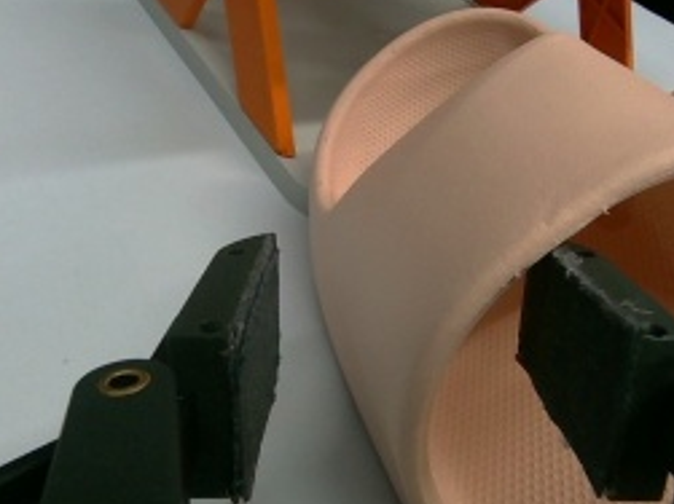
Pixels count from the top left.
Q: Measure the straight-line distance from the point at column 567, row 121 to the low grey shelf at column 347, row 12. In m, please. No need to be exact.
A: about 0.28 m
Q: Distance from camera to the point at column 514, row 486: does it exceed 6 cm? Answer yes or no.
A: yes
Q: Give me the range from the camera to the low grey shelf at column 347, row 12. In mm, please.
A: about 347 mm
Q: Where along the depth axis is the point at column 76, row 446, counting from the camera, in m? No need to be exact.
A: about 0.06 m
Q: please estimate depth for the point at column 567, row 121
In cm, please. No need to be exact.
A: about 10 cm
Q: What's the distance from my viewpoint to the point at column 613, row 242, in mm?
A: about 169 mm
